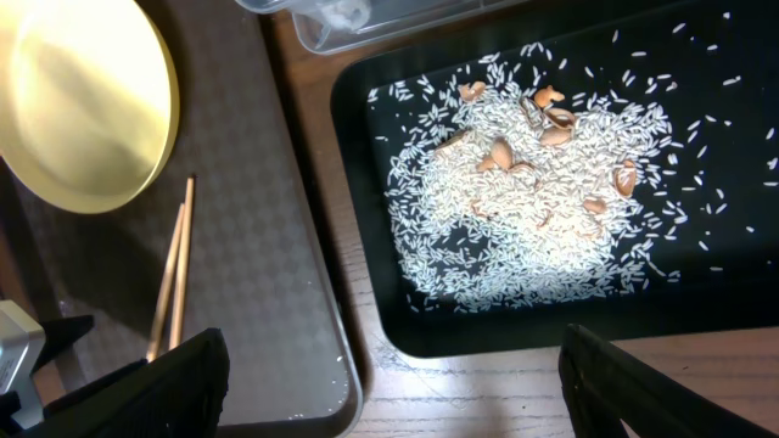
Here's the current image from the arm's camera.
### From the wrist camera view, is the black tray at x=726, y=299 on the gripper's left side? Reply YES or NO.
NO

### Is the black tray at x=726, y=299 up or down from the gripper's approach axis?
Down

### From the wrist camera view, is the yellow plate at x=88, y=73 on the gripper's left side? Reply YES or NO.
YES

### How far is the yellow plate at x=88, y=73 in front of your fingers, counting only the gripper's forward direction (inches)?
Around 10 in

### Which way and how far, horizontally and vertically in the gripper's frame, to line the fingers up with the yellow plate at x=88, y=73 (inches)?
Left 10 in / up 2 in

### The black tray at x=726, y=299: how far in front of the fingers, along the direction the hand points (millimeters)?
Around 118 mm

